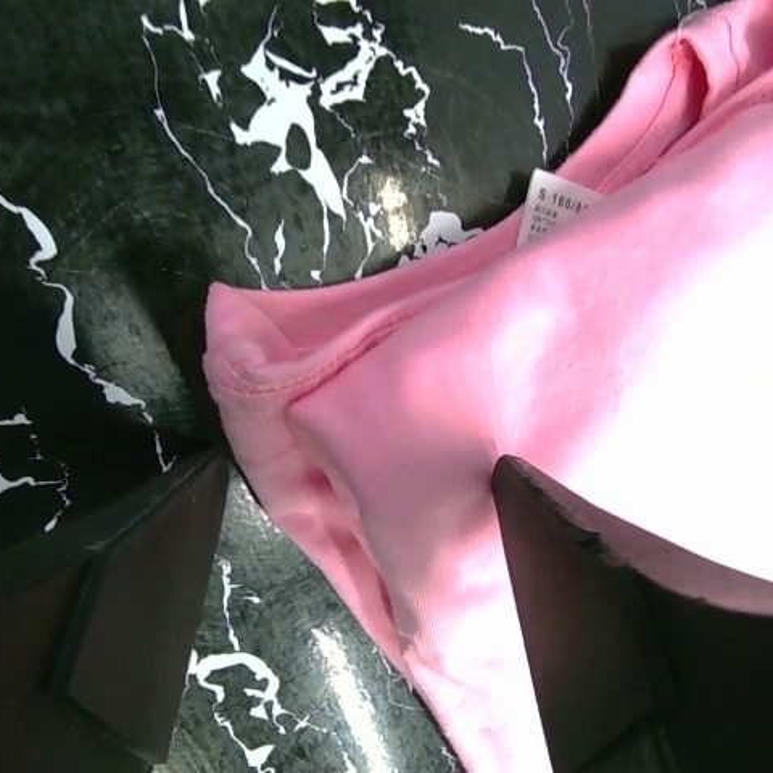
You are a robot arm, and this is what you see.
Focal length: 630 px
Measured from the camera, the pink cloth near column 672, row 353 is 16 centimetres away.
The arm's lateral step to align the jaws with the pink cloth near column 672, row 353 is 8 centimetres right.
